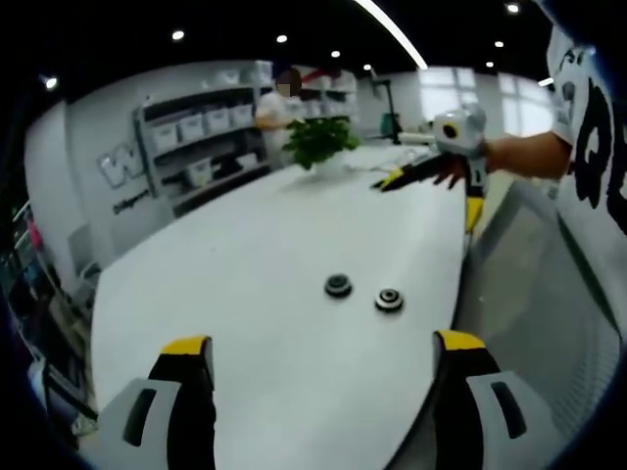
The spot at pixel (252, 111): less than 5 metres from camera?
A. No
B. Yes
B. Yes
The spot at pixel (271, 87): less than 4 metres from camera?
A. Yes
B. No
A. Yes
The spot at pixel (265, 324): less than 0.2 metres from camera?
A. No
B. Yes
A. No
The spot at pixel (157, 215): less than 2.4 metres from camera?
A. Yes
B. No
A. Yes
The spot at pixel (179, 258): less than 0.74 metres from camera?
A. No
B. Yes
B. Yes
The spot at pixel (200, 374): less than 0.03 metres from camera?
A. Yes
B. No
B. No
